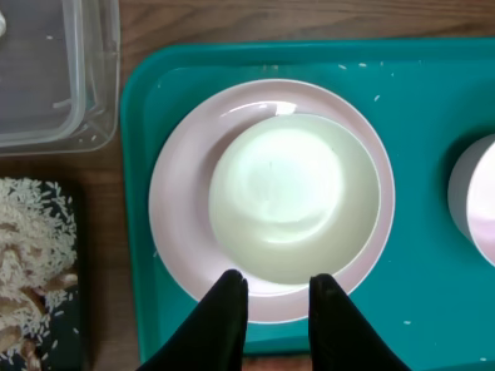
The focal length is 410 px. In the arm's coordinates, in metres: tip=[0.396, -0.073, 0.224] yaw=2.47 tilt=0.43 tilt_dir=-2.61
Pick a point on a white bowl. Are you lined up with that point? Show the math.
White bowl: pixel (296, 191)
Where the gripper would land: (230, 173)
Gap right in the picture: about 0.052 m
Gap up in the picture: about -0.015 m
Picture right, in the arm's axes = (cos(yaw), sin(yaw)) = (cos(2.47), sin(2.47)) = (-0.783, 0.622)
Picture up, in the arm's axes = (-sin(yaw), cos(yaw)) = (-0.622, -0.783)
Move = gap right * picture right + gap up * picture up = 0.052 * (-0.783, 0.622) + (-0.015) * (-0.622, -0.783) = (-0.031, 0.044) m
Goal = tip + move = (0.396, -0.073) + (-0.031, 0.044) = (0.365, -0.029) m
Length of the move = sqrt((-0.031)^2 + 0.044^2) = 0.054 m
Lined up (within 0.02 m)? 0.054 >= 0.02, so no
